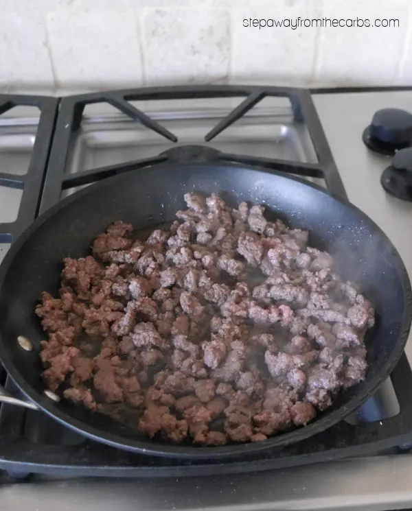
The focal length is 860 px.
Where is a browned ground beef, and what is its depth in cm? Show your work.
Pixel: (206, 328)
Opposite edges: (44, 328), (371, 325)
Size in the image = sqrt((371 - 44)**2 + (328 - 325)**2) = 327 px
True size ~ 24.0 cm
Distance = focal length * true size / size in the image = 860 * 24.0 / 327 = 63.1 cm
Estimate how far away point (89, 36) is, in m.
0.782
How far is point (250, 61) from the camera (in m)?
0.811
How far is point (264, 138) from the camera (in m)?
0.797
